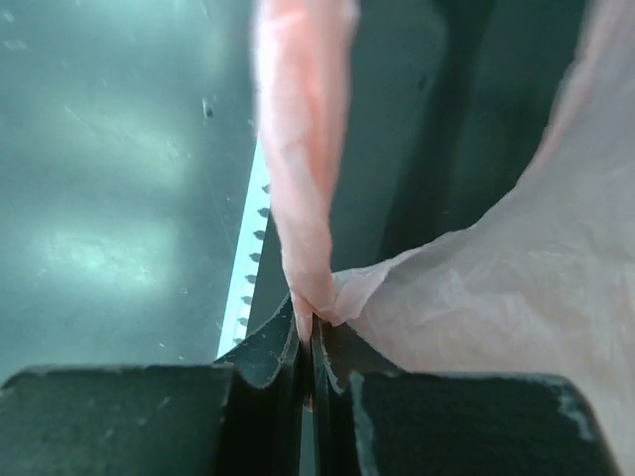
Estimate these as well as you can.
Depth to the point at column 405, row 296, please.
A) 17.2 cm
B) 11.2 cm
A) 17.2 cm

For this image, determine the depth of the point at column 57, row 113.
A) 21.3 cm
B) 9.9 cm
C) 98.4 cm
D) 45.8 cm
A) 21.3 cm

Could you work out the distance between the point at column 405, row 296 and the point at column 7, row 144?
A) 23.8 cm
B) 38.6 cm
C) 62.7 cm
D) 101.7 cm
A) 23.8 cm

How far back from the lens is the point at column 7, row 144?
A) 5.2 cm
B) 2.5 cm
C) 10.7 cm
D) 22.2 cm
D) 22.2 cm

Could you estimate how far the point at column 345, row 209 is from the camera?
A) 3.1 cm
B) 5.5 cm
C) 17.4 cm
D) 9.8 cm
C) 17.4 cm

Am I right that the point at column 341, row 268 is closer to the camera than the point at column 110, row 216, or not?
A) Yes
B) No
A) Yes

